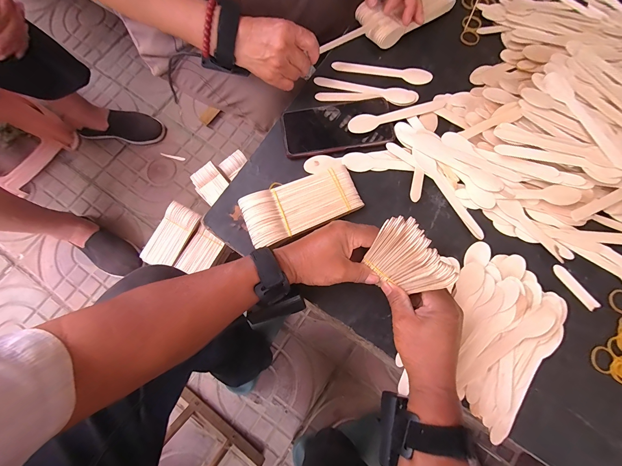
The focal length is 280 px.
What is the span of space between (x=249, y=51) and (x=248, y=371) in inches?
24.80

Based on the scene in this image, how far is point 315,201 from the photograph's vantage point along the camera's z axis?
0.383 m

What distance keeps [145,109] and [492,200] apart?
3.535 feet

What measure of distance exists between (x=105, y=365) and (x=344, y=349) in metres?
0.634

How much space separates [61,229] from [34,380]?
2.368 ft

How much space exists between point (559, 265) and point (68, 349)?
0.553 m

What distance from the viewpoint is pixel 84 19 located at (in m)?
1.149

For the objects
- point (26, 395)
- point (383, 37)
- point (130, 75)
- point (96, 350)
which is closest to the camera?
point (26, 395)

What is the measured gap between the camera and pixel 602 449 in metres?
0.334

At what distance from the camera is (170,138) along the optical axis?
928 mm

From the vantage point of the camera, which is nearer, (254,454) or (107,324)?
(107,324)

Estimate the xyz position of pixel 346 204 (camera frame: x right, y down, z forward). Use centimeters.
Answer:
(4.9, -3.9, 38.4)

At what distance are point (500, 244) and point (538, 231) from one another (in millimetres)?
55

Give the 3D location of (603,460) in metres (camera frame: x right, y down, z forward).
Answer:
(0.348, 0.272, 0.333)

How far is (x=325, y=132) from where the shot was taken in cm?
40.8

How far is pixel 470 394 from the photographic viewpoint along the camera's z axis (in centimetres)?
33.4

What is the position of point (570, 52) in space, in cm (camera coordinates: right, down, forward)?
(39.5, -27.5, 42.6)

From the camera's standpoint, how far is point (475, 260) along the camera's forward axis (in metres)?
0.379

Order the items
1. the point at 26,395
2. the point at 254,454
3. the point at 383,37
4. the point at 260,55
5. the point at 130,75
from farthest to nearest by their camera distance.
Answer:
the point at 130,75, the point at 254,454, the point at 383,37, the point at 260,55, the point at 26,395

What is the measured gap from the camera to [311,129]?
1.334 feet

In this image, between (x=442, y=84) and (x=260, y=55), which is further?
(x=442, y=84)

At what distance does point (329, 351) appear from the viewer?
0.764m

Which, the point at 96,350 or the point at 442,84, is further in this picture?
the point at 442,84
